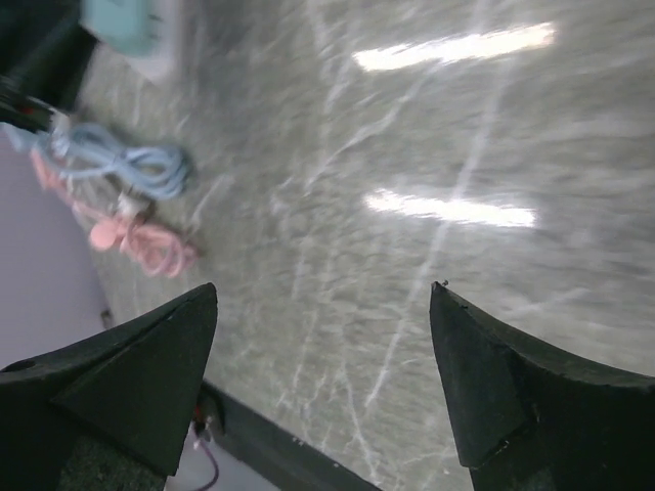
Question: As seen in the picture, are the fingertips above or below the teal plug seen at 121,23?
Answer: The fingertips appear below the teal plug seen at 121,23 in the picture.

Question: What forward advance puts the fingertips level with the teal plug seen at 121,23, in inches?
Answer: Looking down the gripper's axis, the fingertips are behind the teal plug seen at 121,23 by 7.4 in.

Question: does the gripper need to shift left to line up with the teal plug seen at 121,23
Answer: yep

